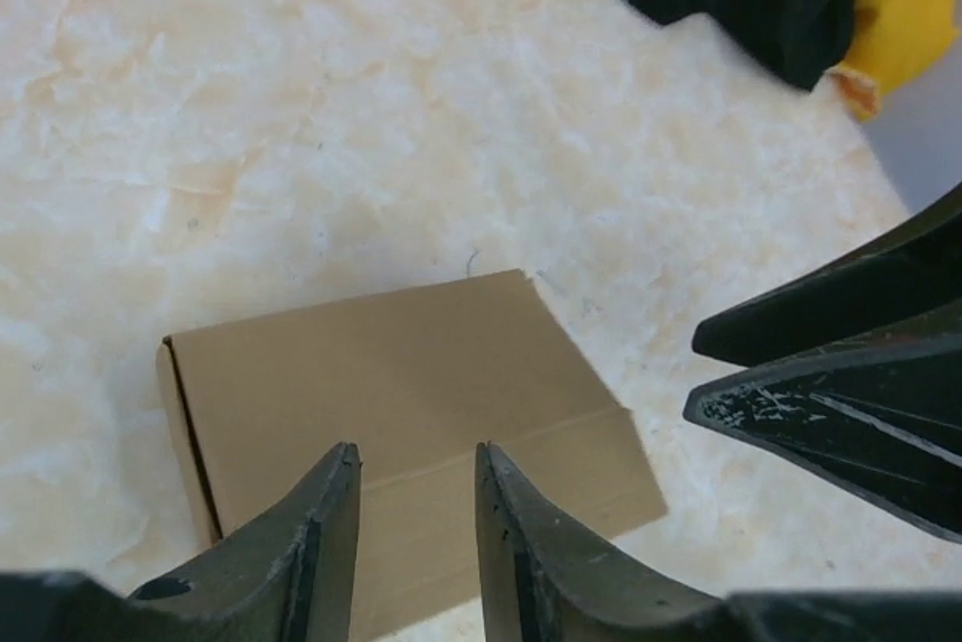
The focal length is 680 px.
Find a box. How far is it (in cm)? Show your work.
Location: (416, 373)
Endpoints: (345, 301), (464, 601)
Size in pixels = √((464 − 345)² + (601 − 301)²) = 323 px
Actual size ≈ 13.9 cm
Distance from the camera = focal length × actual size / size in pixels = 680 × 13.9 / 323 = 29.3 cm
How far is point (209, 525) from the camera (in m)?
0.265
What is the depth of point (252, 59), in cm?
37.5
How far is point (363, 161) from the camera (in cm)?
38.4
